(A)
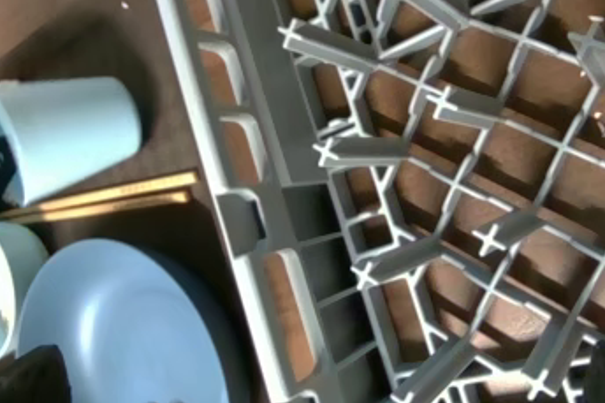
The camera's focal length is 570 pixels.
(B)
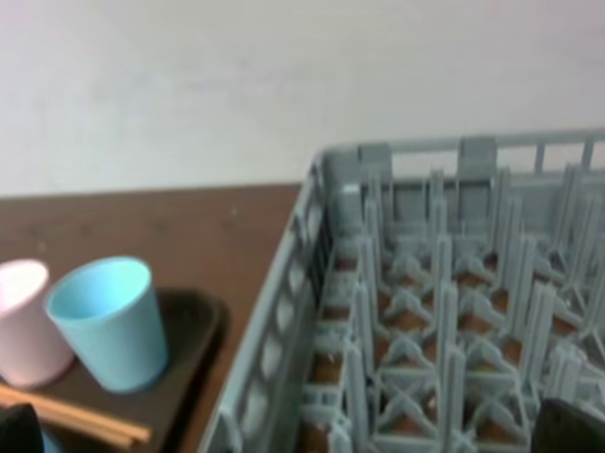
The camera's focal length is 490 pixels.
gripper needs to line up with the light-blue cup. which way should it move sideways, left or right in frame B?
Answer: left
